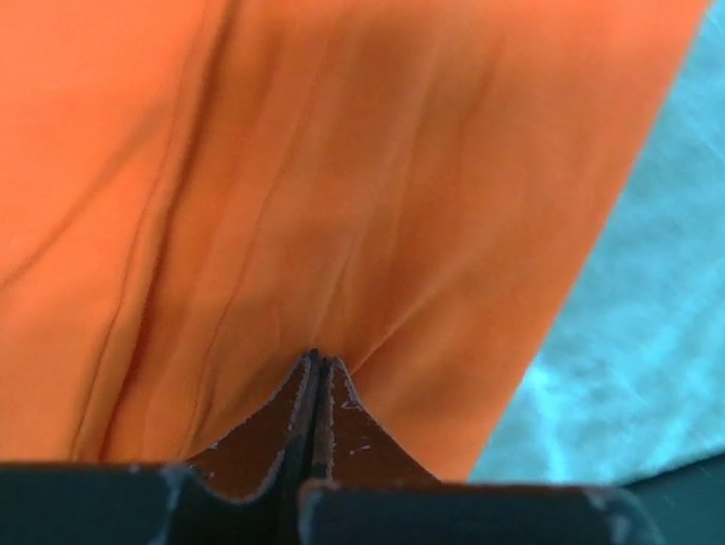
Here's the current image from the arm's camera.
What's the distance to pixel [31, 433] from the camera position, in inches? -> 5.2 inches
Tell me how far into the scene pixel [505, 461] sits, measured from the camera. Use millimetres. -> 191 millimetres
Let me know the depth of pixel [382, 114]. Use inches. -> 5.2 inches
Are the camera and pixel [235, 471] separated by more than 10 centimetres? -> no
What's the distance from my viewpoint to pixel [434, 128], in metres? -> 0.140 metres
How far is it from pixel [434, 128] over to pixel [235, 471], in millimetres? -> 95 millimetres
